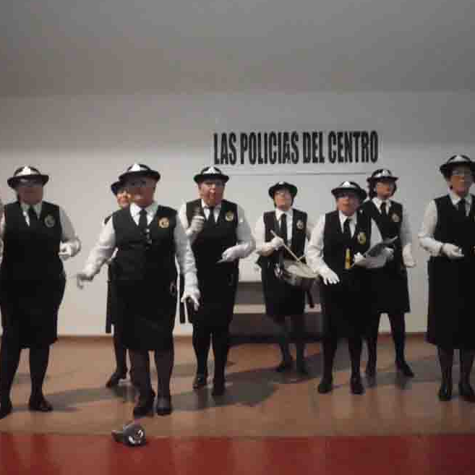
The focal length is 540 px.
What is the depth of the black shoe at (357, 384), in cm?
405.5
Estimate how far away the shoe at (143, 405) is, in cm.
363.4
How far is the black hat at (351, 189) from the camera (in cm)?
397.5
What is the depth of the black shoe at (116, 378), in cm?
427.0
